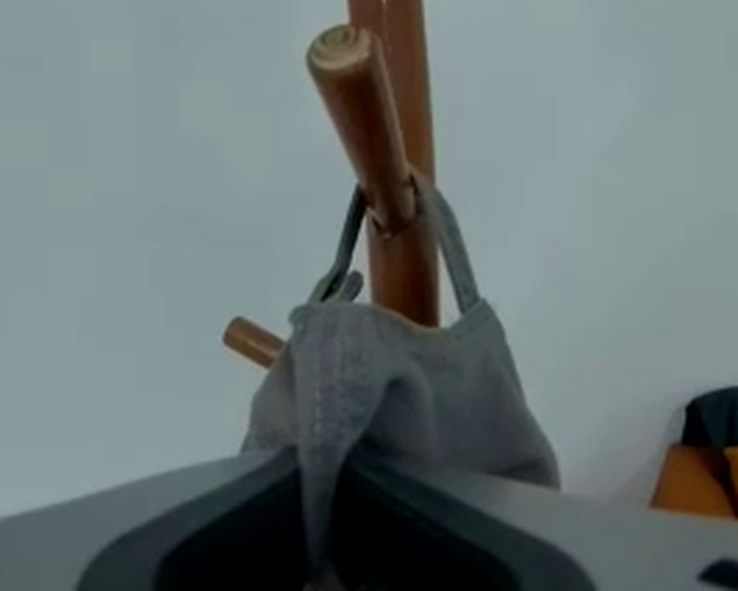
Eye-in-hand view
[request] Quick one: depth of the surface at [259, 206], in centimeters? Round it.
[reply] about 59 cm
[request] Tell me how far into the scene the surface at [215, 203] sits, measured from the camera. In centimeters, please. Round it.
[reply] about 55 cm
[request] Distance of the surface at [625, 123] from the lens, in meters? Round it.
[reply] about 0.51 m
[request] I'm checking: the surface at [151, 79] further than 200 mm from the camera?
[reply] yes
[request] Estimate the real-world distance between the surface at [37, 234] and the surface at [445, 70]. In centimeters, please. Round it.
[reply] about 59 cm
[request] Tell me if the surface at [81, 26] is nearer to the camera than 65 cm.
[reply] yes
